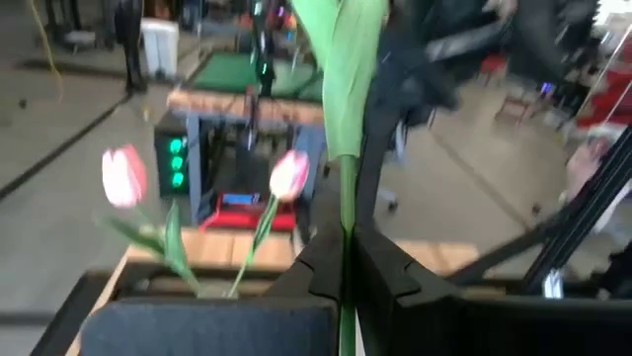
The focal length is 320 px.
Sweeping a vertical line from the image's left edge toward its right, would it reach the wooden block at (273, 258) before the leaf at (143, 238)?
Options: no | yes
no

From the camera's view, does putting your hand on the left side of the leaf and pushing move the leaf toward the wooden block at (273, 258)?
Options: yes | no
yes

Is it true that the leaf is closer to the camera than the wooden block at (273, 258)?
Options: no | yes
yes

